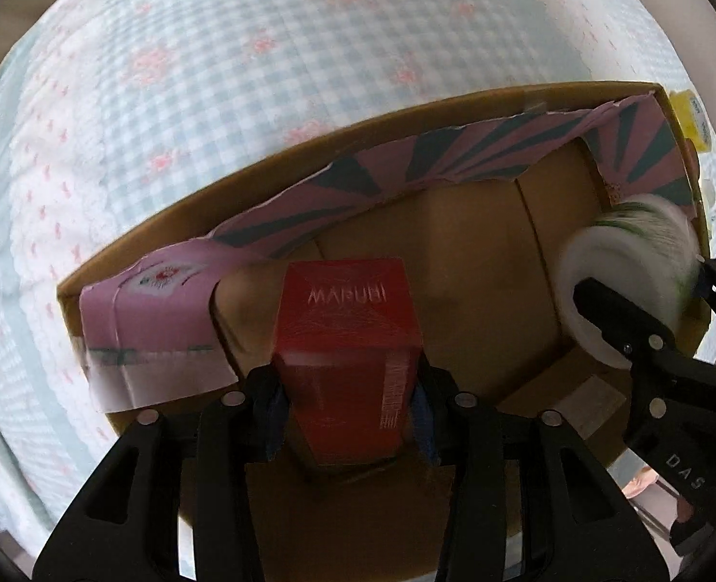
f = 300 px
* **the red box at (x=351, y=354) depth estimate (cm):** 8.2
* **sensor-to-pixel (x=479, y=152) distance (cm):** 10.4
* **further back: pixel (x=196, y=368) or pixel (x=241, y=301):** pixel (x=241, y=301)
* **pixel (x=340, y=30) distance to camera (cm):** 14.4
